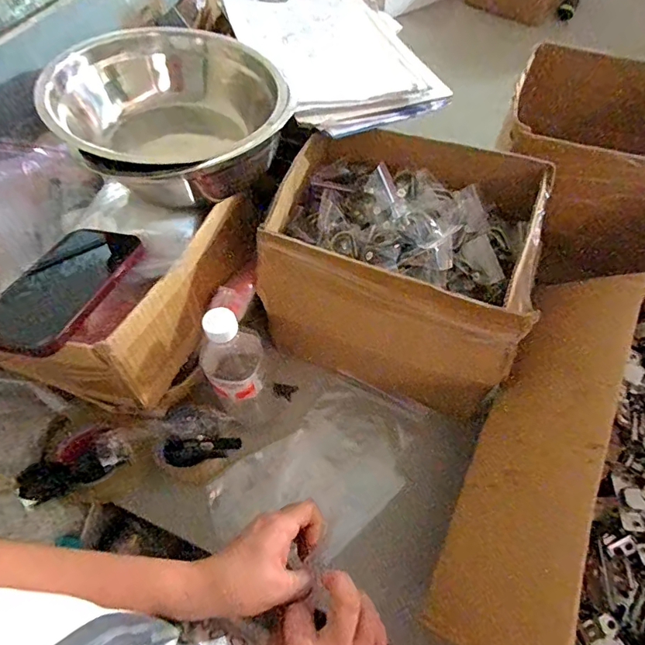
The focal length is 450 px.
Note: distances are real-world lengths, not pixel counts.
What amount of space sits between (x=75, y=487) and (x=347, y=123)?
0.55m

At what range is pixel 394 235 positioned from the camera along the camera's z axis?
0.53m

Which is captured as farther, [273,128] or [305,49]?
[305,49]

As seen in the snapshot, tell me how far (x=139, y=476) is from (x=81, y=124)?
1.352ft

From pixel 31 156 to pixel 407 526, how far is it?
0.65 metres

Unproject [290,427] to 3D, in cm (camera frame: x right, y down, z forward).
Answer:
(-4.2, 14.4, 61.6)

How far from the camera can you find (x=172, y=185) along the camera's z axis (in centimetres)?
48.6

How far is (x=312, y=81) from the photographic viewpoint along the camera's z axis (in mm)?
619

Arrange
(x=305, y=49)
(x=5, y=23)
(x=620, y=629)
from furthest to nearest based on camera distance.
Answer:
(x=305, y=49), (x=5, y=23), (x=620, y=629)

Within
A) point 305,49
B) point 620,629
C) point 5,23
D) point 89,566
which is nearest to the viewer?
point 89,566

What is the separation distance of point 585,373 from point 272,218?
0.38 meters

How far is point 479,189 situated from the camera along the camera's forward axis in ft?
1.87

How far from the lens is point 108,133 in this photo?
545mm

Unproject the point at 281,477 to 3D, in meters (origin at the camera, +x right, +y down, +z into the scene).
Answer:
(-0.053, 0.204, 0.590)

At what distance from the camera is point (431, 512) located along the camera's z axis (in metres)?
0.54

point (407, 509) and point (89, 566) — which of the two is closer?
point (89, 566)

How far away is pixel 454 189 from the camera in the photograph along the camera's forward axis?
0.58 m

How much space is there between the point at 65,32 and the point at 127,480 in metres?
0.54

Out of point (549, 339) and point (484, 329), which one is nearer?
point (484, 329)

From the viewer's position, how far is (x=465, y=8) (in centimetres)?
126.9

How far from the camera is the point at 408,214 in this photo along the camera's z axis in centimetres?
54.1

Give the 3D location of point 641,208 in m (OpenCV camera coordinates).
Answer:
(0.385, -0.136, 0.535)

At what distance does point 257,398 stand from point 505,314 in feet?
1.14
